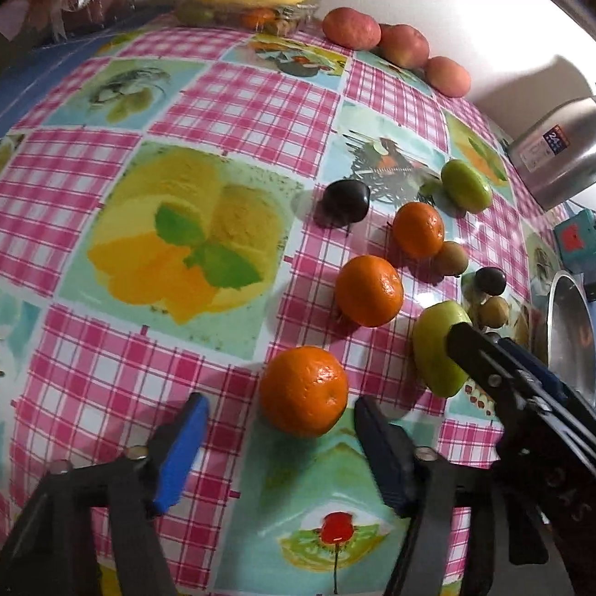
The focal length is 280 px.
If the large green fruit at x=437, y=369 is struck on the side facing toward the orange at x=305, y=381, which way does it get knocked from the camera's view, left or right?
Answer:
right
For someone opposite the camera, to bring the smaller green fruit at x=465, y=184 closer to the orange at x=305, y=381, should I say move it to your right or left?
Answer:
right
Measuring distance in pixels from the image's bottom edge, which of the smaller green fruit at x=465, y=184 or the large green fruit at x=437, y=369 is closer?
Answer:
the large green fruit
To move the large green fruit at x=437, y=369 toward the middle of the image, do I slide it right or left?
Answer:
left
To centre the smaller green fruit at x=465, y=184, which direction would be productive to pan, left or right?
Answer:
right
